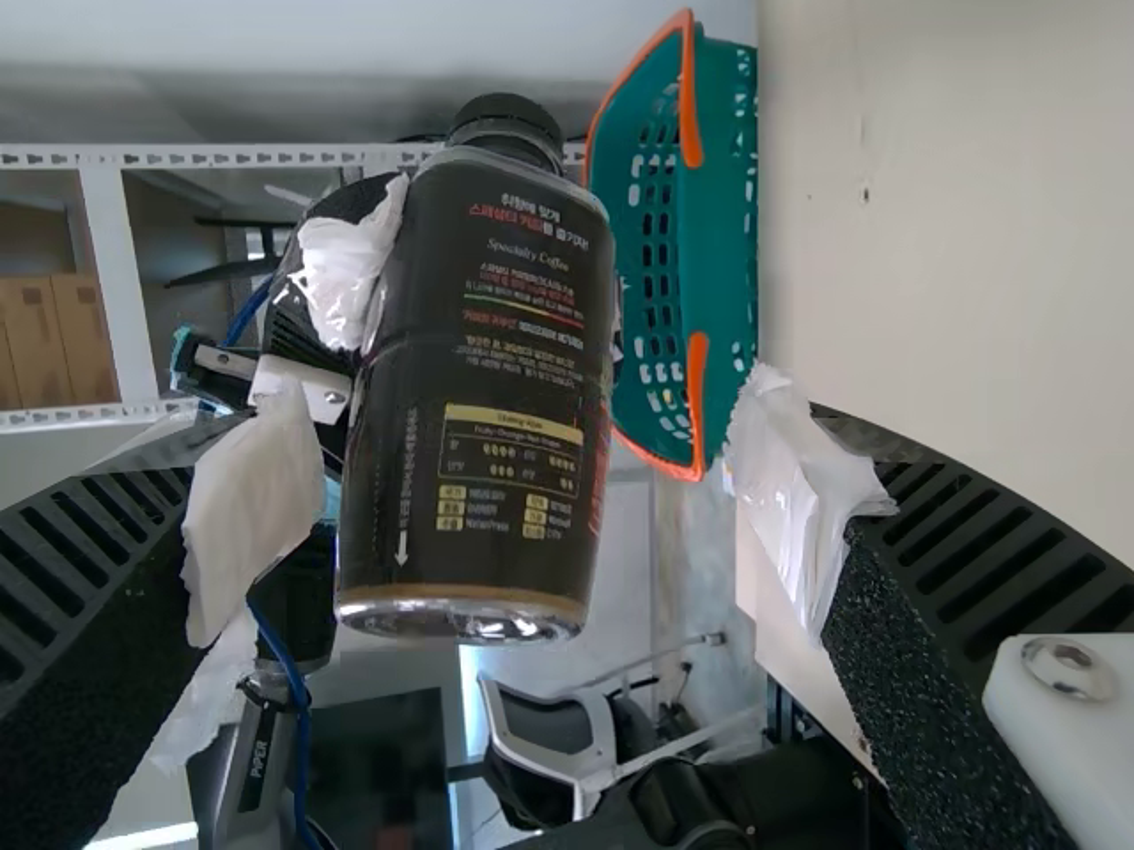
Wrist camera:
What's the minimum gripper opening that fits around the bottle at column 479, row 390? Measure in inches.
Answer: 2.5
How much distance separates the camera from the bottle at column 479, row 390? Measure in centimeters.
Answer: 16.2
